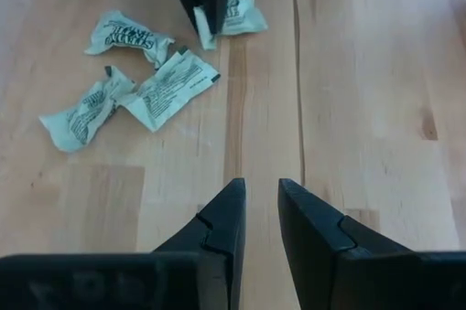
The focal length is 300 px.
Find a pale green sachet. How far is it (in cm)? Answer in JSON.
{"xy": [71, 125], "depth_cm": 16.6}
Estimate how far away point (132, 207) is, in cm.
15.7
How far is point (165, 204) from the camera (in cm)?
15.9
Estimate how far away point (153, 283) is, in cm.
3.5
